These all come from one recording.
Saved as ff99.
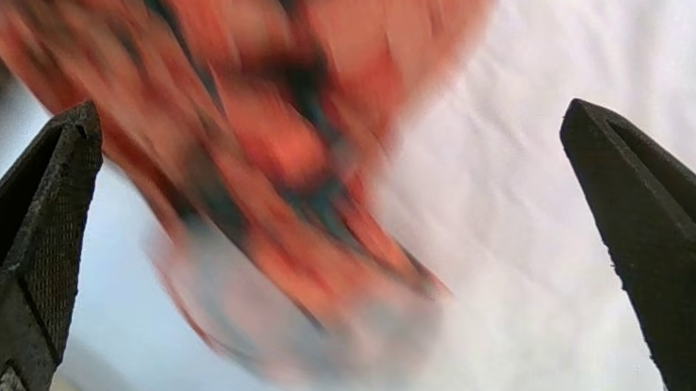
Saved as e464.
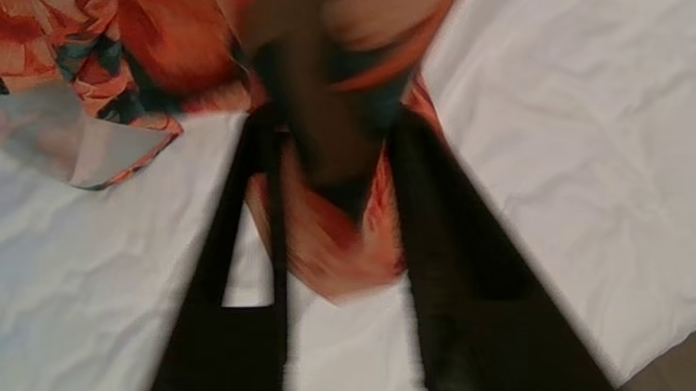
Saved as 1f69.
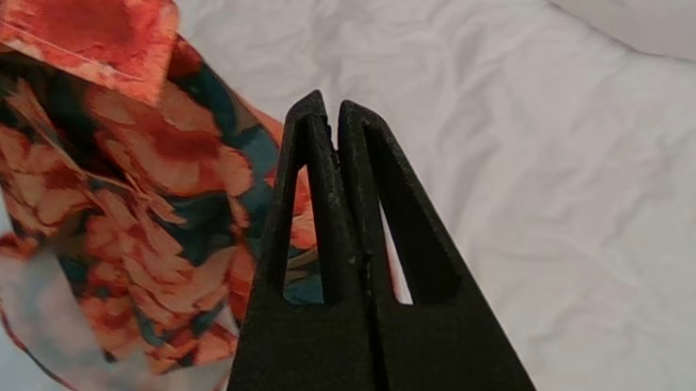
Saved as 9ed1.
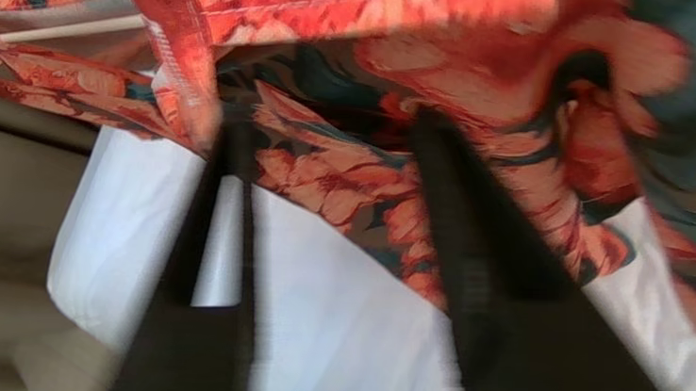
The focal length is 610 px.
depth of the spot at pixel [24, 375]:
67.1 inches.
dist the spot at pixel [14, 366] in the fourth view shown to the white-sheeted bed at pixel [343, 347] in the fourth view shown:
52.0 inches.
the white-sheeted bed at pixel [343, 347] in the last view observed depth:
30.1 inches.
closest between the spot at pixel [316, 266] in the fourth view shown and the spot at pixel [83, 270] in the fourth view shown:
The spot at pixel [316, 266] in the fourth view shown.
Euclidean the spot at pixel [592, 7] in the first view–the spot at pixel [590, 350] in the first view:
14.8 inches.
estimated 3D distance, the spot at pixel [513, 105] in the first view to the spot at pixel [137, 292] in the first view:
19.7 inches.
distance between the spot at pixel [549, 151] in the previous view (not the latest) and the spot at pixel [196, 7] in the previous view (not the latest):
21.5 inches.
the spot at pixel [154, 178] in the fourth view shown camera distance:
35.5 inches.
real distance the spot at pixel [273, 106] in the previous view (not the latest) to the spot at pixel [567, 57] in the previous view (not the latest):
17.0 inches.
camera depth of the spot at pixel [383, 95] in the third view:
33.0 inches.
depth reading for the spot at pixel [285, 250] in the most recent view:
32.0 inches.
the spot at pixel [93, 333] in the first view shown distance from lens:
29.0 inches.
